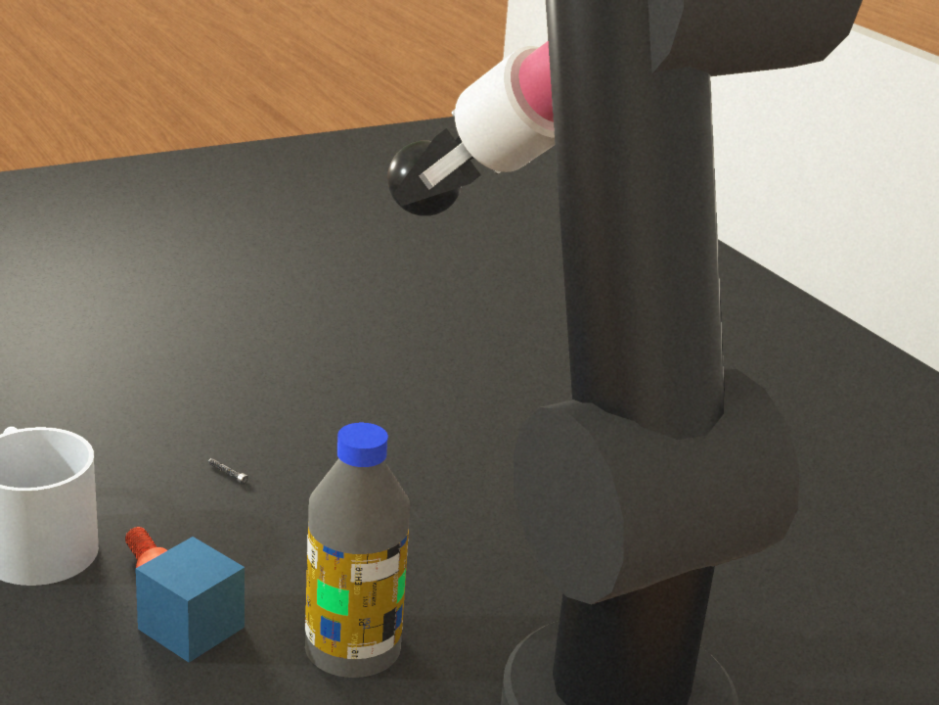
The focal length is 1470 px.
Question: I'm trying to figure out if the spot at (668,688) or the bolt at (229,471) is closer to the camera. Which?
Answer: The spot at (668,688)

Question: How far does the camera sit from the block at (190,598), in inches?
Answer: 36.1 in

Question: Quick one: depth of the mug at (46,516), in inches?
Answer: 38.3 in

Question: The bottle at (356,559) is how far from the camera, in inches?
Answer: 35.2 in

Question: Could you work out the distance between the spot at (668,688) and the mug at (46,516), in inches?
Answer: 16.6 in

